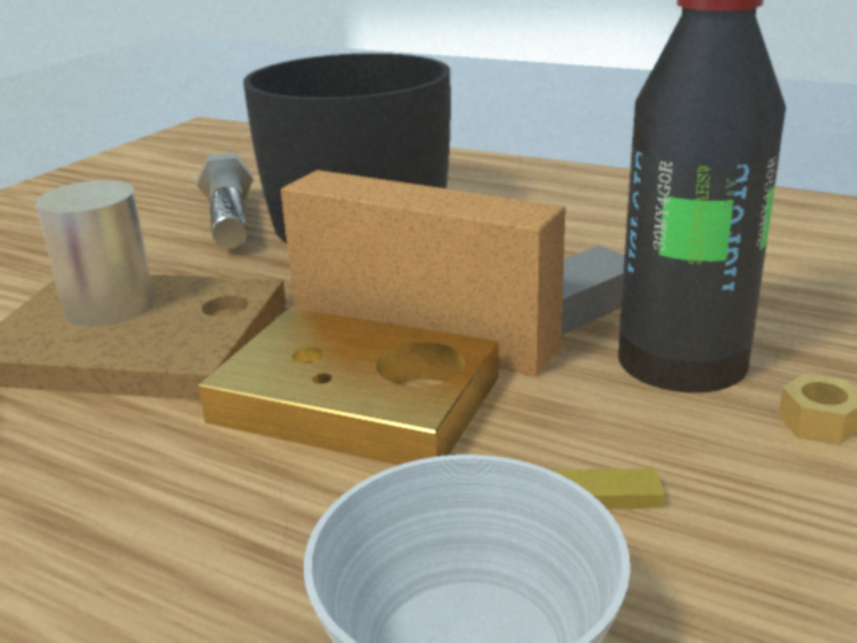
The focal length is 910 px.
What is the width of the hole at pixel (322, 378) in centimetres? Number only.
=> 0.8
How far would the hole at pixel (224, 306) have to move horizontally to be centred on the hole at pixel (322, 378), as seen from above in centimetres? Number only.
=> 9.5
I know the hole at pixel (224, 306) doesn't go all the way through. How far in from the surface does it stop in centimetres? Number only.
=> 0.7
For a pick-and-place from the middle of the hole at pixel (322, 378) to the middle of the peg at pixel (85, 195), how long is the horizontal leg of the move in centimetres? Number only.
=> 13.8
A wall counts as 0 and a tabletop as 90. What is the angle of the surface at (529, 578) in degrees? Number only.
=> 28
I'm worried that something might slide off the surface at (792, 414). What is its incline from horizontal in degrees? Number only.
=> 90
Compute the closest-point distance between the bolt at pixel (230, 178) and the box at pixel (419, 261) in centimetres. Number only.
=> 7.6
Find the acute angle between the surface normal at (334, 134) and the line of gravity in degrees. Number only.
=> 88
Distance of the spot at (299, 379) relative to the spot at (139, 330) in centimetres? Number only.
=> 9.8
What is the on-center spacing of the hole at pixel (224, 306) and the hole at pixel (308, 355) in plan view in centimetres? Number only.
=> 7.5
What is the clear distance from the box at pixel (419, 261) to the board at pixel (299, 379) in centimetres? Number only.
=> 0.6
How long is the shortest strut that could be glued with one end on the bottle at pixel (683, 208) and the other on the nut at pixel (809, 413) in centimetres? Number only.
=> 2.5
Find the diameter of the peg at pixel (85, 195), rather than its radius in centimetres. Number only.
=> 4.2
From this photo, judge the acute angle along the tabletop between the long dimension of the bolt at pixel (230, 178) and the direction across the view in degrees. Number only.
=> 77
